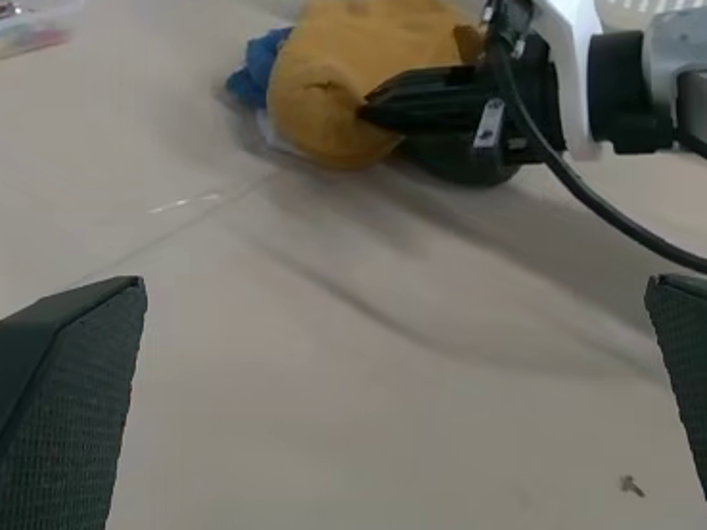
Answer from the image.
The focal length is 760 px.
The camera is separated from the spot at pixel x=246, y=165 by 38 cm.
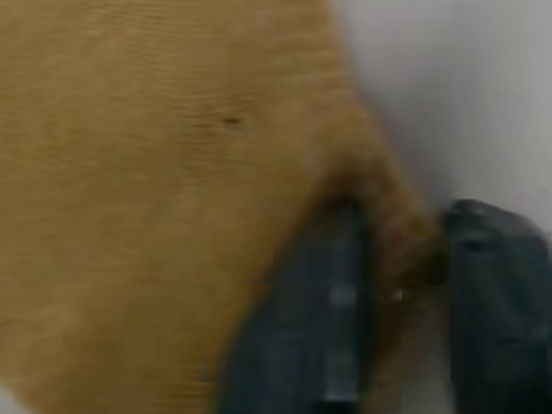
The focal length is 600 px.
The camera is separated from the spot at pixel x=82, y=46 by 11 cm.
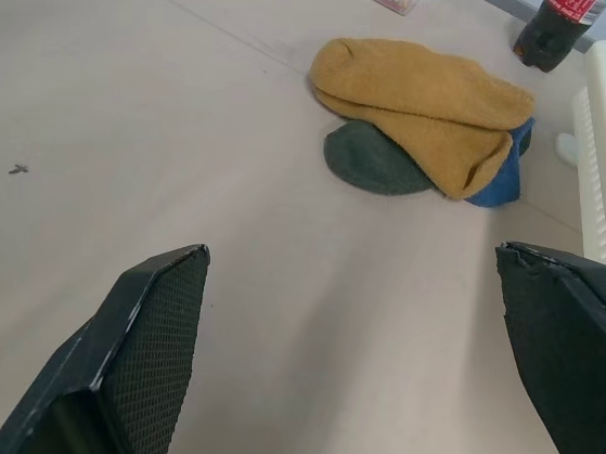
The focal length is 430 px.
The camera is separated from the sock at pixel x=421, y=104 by 31 cm.
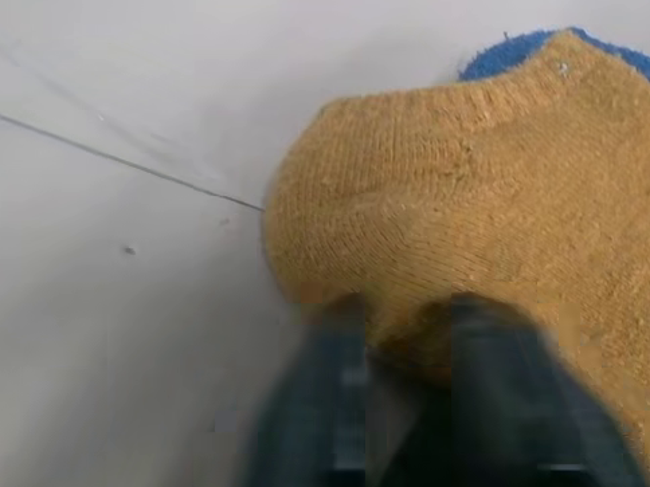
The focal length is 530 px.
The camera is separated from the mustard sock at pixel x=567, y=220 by 10 cm.
